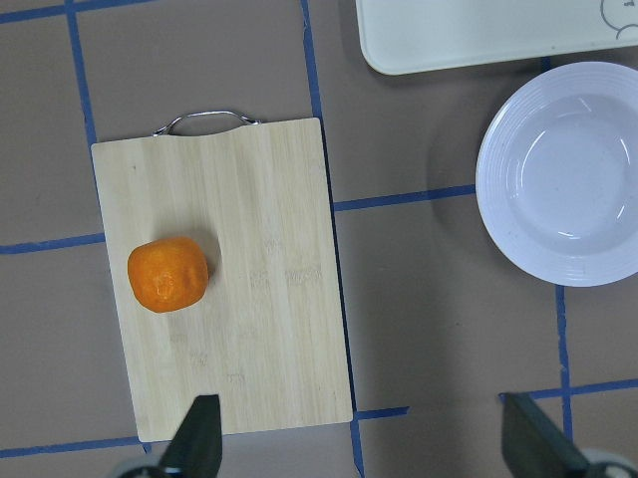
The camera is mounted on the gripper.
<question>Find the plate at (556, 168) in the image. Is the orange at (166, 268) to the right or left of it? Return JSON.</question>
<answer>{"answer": "left"}</answer>
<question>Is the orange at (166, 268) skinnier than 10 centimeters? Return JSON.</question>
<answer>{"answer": true}</answer>
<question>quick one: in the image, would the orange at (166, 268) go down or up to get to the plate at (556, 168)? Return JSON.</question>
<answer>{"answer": "up"}</answer>
